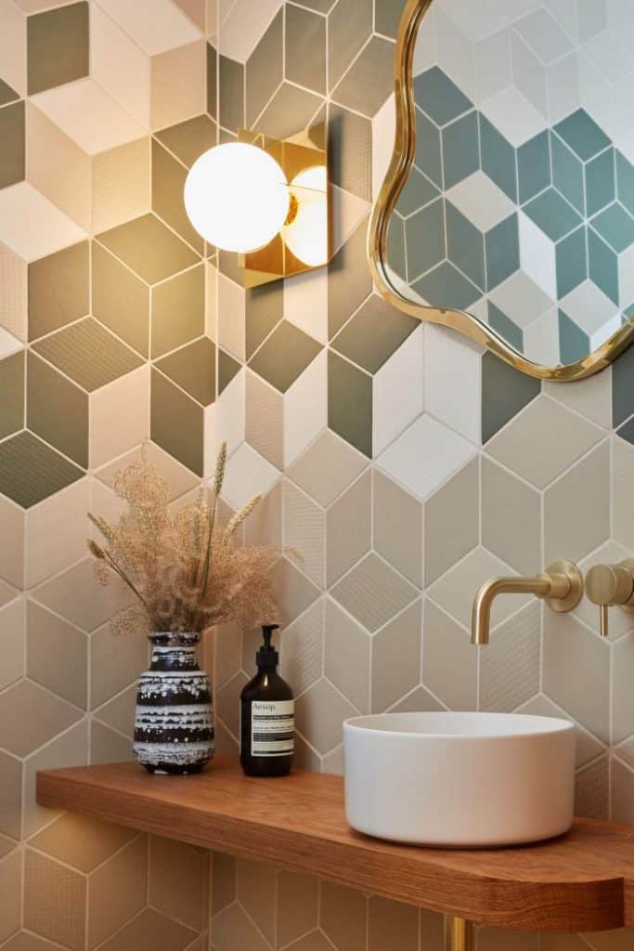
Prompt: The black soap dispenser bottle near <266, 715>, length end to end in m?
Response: 0.22

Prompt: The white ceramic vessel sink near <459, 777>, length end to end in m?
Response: 0.27

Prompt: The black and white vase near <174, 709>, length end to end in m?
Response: 0.21

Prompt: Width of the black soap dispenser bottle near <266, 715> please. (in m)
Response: 0.08

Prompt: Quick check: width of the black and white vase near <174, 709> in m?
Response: 0.11

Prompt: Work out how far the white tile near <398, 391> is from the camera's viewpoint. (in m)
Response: 2.45

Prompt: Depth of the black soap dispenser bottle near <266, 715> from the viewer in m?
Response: 2.45

